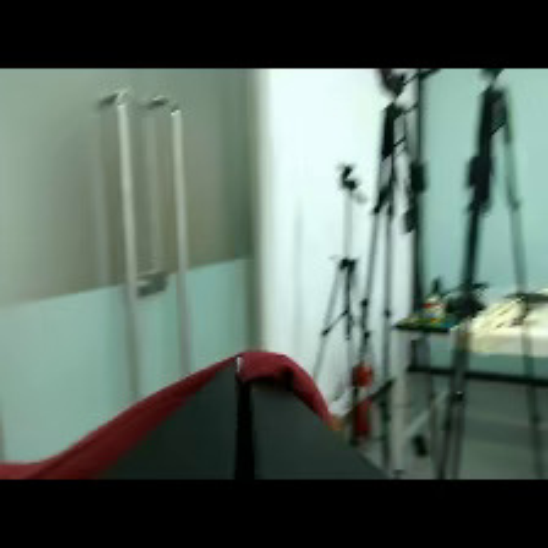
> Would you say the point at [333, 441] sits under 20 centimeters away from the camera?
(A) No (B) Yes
B
